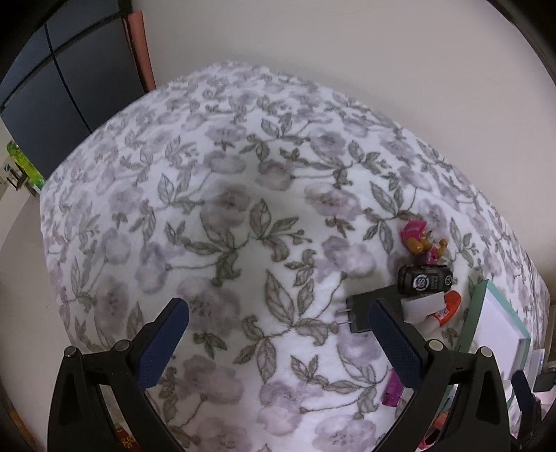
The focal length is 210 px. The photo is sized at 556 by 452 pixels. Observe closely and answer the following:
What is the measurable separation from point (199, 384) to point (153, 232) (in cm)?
18.9

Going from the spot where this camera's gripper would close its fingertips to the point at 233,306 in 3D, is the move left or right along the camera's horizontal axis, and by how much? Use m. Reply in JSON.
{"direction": "left", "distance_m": 0.044}

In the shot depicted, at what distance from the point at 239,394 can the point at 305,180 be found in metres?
0.266

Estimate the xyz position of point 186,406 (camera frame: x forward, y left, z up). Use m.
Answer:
(0.156, 0.094, -0.175)

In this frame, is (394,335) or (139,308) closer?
(394,335)

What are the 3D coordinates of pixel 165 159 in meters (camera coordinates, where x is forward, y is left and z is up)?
(0.296, 0.181, 0.130)

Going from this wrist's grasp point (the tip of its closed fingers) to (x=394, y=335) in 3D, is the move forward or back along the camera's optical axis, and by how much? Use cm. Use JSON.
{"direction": "back", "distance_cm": 5.2}

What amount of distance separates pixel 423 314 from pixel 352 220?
0.140m

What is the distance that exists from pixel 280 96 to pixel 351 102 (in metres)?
0.158

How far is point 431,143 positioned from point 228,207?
43.6cm

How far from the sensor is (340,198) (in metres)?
0.267

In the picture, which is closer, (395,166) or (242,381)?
(242,381)

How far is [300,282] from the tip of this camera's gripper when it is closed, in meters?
0.093

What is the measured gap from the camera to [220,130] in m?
0.324

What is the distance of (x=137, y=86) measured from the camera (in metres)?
0.862

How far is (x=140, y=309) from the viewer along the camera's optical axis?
0.198 m

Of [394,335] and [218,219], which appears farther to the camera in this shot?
[218,219]

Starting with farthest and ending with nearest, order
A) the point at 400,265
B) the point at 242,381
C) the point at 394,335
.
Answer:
the point at 400,265
the point at 242,381
the point at 394,335

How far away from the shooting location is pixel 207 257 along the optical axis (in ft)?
0.748

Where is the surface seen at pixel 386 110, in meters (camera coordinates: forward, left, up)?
(0.367, -0.244, 0.287)

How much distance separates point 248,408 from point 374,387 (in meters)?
0.132

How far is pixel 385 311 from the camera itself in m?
0.092

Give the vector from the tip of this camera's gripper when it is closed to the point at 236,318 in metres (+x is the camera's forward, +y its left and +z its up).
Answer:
(0.071, 0.040, -0.045)

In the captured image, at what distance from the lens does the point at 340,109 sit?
0.364 meters

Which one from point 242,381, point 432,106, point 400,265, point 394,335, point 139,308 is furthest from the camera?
point 432,106

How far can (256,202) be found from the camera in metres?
0.260

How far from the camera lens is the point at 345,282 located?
22.1 cm
